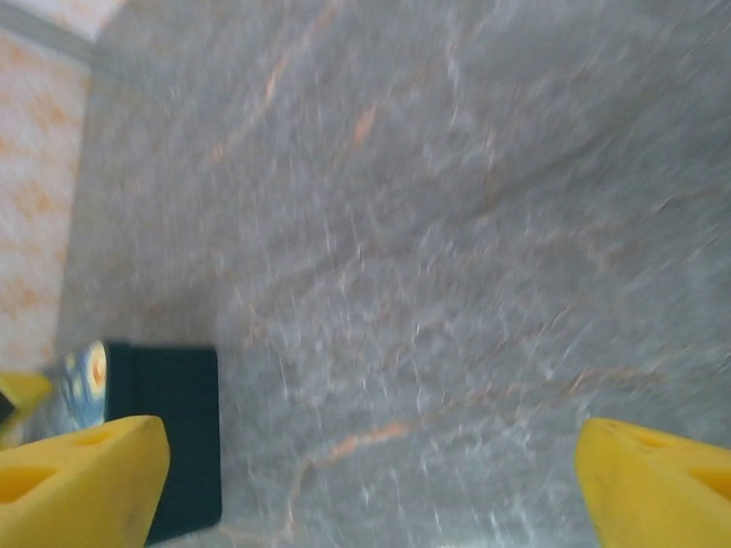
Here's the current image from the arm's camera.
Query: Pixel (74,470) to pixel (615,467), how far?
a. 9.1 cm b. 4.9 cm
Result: a.
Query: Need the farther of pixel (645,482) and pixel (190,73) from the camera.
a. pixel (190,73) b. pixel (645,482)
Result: a.
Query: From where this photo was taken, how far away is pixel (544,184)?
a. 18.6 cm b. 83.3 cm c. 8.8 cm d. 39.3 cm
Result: a.
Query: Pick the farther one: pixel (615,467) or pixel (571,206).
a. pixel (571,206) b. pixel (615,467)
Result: a.
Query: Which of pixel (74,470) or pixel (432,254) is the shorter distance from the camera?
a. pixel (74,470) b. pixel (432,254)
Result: a.
